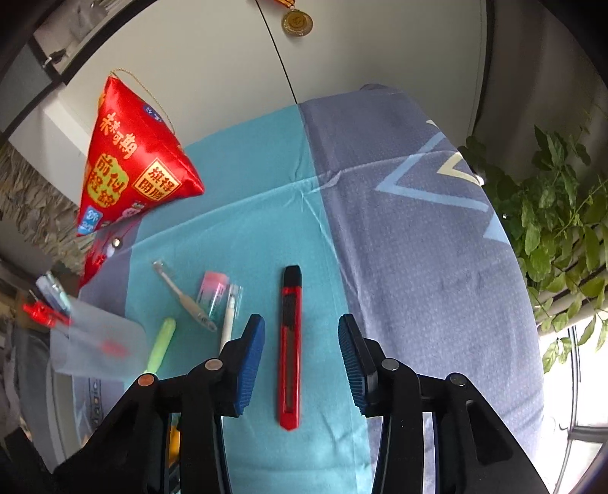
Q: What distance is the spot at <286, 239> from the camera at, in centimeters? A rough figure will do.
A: 20
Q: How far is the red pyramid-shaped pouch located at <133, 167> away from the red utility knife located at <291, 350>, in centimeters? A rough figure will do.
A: 25
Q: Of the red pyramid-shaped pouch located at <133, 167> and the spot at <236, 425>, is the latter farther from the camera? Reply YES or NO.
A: NO.
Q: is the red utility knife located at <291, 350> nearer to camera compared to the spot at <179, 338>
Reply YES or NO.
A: YES.
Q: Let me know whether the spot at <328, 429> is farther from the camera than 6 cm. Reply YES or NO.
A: YES.
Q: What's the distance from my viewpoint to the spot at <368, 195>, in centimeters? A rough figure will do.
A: 19
